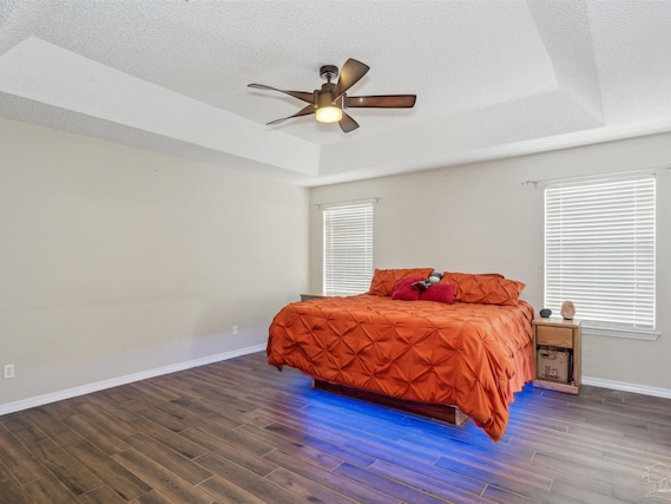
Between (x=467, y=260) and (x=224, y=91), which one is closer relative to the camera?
(x=224, y=91)

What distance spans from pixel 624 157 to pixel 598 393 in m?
2.25

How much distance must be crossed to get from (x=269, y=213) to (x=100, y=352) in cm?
275

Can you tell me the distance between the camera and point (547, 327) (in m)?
3.69

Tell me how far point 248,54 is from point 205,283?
9.22 feet

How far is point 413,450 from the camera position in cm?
253

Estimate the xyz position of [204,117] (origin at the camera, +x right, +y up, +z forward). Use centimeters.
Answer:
(-132, 135, 384)

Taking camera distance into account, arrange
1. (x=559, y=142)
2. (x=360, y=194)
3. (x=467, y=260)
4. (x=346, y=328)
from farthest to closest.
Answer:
(x=360, y=194), (x=467, y=260), (x=559, y=142), (x=346, y=328)

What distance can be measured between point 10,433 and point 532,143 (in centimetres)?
506

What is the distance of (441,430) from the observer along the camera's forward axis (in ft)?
9.23

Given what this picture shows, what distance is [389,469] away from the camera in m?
2.31

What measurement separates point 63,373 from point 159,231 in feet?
5.35

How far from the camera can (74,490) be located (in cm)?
210

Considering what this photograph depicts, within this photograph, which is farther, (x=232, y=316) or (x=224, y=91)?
(x=232, y=316)

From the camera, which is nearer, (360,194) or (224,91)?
(224,91)

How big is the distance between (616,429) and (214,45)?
400cm

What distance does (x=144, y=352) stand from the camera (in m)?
4.10

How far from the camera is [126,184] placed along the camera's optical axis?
3979mm

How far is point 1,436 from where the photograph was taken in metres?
2.73

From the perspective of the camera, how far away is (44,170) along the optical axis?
3.40 meters

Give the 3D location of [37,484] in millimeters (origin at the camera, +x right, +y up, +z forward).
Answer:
(-1688, -1314, 2153)

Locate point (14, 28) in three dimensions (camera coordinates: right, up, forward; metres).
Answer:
(-1.87, 1.30, 2.22)

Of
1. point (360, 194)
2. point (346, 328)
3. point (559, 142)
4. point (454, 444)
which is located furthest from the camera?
point (360, 194)
